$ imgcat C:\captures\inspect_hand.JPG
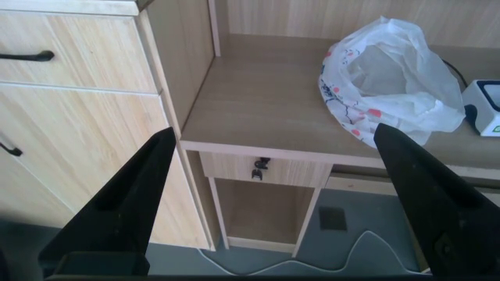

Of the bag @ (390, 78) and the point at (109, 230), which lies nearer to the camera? The point at (109, 230)
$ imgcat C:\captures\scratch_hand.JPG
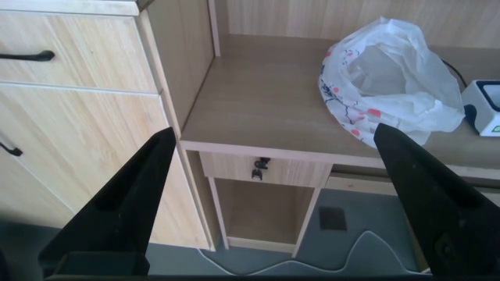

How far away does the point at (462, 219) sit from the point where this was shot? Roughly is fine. About 73 mm
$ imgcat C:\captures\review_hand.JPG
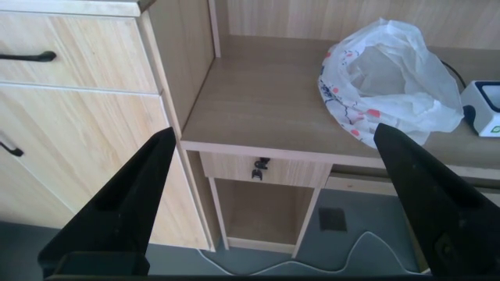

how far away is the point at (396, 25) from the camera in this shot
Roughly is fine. About 560 mm
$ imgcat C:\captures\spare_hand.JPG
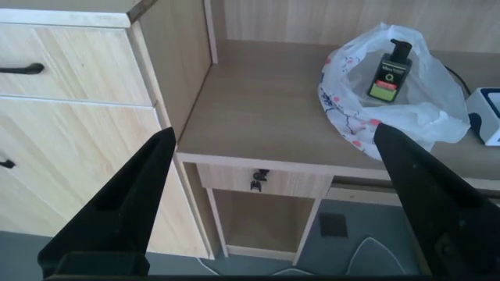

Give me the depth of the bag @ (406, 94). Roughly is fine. About 576 mm
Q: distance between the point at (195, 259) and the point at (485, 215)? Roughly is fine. About 1034 mm
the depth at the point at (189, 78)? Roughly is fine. About 528 mm
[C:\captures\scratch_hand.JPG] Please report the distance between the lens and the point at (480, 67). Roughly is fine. About 669 mm
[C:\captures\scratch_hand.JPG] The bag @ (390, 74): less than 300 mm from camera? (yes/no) No
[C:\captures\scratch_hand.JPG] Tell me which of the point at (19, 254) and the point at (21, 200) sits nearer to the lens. The point at (21, 200)
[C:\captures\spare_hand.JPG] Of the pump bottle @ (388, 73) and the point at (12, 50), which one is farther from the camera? The pump bottle @ (388, 73)
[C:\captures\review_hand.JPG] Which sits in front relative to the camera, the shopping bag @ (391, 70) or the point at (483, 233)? The point at (483, 233)
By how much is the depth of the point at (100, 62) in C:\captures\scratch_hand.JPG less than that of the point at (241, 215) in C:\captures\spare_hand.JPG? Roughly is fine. 579 mm
